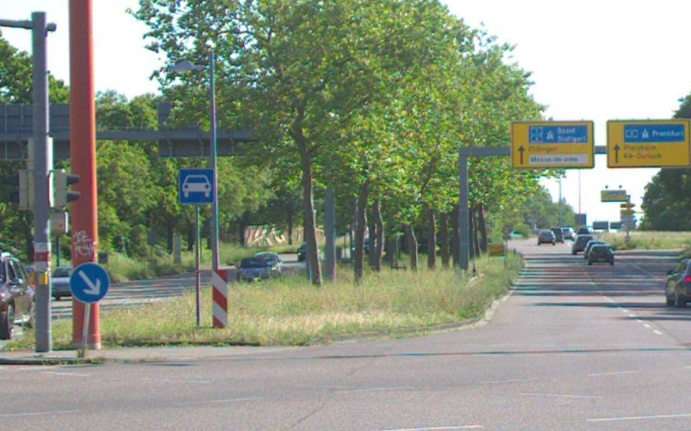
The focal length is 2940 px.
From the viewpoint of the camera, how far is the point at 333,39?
263ft

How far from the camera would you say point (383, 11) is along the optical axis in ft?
263

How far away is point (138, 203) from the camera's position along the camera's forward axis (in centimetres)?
4378

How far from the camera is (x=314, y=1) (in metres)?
80.1

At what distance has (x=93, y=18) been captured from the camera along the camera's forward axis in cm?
4827
